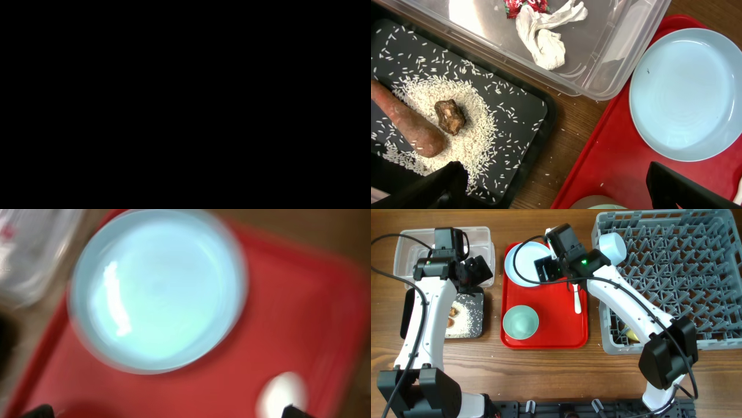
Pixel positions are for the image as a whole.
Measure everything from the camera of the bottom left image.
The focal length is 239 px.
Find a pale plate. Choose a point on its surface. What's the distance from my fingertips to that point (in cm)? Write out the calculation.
Where the fingertips would meet: pixel (167, 416), depth: about 9.5 cm
Pale plate: pixel (155, 286), depth: about 27.4 cm
Forward = object depth - fingertip depth = 27.4 - 9.5 = 17.9 cm
Right of the fingertips: about -1.3 cm
Down from the fingertips: about -8.4 cm
Total distance = sqrt(forward^2 + right^2 + down^2) = sqrt(17.9^2 + (-1.3)^2 + (-8.4)^2) = 19.8 cm
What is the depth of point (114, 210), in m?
0.30
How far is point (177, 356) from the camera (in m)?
0.25
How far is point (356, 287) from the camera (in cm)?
23.4
